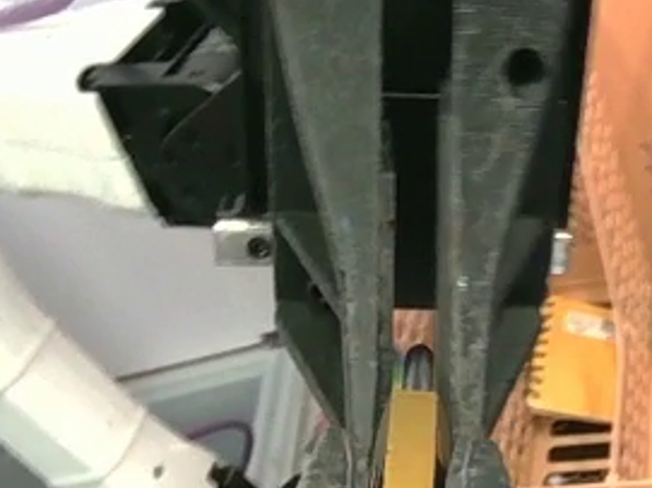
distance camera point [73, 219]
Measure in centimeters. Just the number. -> 86.9
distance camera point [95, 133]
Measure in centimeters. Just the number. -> 35.8
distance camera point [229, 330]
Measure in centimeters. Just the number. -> 92.5
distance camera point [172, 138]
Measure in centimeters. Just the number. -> 33.8
